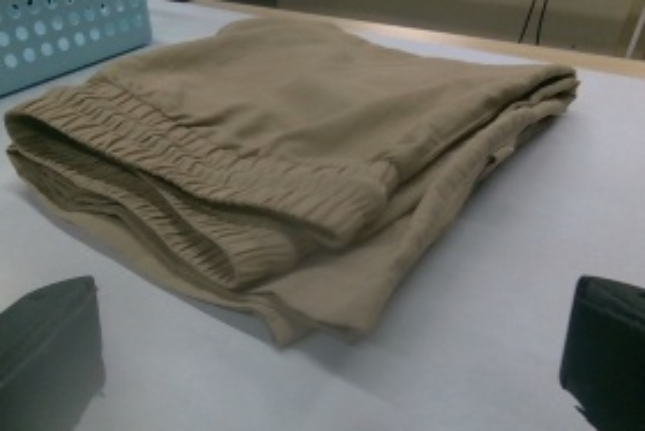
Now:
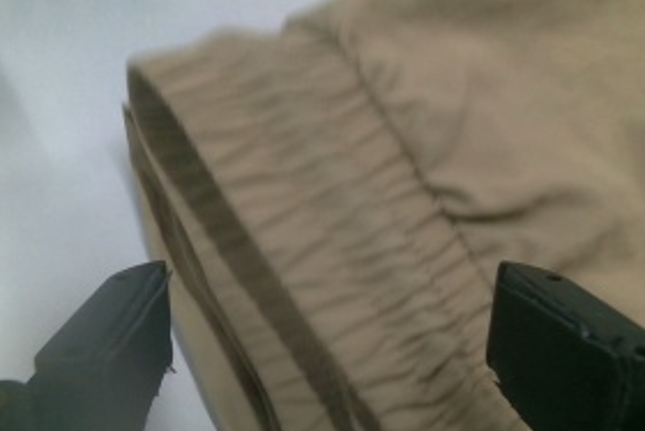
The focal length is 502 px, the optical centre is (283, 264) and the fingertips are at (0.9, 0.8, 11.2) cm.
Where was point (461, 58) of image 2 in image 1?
[177, 80]
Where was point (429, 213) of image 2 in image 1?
[173, 125]
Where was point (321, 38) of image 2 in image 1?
[100, 80]
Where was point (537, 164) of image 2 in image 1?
[226, 104]
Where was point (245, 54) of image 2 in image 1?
[63, 90]
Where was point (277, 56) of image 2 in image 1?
[79, 88]
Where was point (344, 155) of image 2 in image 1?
[124, 113]
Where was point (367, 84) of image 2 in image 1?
[128, 90]
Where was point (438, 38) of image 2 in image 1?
[163, 76]
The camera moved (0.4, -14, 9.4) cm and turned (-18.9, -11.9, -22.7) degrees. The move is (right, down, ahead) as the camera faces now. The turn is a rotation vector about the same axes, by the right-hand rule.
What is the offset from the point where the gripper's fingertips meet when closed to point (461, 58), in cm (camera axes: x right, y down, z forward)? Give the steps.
Match in image 1: (177, 80)
Lens distortion: small
With the camera's turn undone = (177, 80) rotated by (18.9, 11.9, 22.7) degrees = (402, -149)
Shift in y = -149 − 58 = -207 px
Pixels from centre = -149 − 264 = -413 px
Depth = (focal length × move down − pixels from centre × move ahead) ÷ shift = (502 × (-14) − (-413) × 9.4) ÷ (-207) = (-7028 − (-3882.2)) ÷ (-207) = -3145.8 ÷ (-207) = 15.2 cm
Right of the camera = (x − centre x) × depth ÷ focal length = (461 − 283) × 15.2 ÷ 502 = 5.4 cm
Down from the camera = (y − centre y) × depth ÷ focal length = (58 − 264) × 15.2 ÷ 502 = -6.2 cm
From the fingertips = (right, down, depth) − fingertips = (5.4, -6.2, 15.2) − (0.9, 0.8, 11.2) = (4.5, -7.0, 4.0) cm
Would closing now pinch that exact spot? no
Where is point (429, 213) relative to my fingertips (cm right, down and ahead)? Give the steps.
Match in image 1: (173, 125)
Lens distortion: small
With the camera's turn undone = (173, 125) rotated by (18.9, 11.9, 22.7) degrees = (375, -90)
Shift in y = -90 − 213 = -303 px
Pixels from centre = -90 − 264 = -354 px
Depth = (focal length × move down − pixels from centre × move ahead) ÷ shift = (502 × (-14) − (-354) × 9.4) ÷ (-303) = (-7028 − (-3327.6)) ÷ (-303) = -3700.4 ÷ (-303) = 12.2 cm
Right of the camera = (x − centre x) × depth ÷ focal length = (429 − 283) × 12.2 ÷ 502 = 3.5 cm
Down from the camera = (y − centre y) × depth ÷ focal length = (213 − 264) × 12.2 ÷ 502 = -1.2 cm
From the fingertips = (right, down, depth) − fingertips = (3.5, -1.2, 12.2) − (0.9, 0.8, 11.2) = (2.6, -2.0, 1.0) cm
Would closing now pinch that exact spot? no
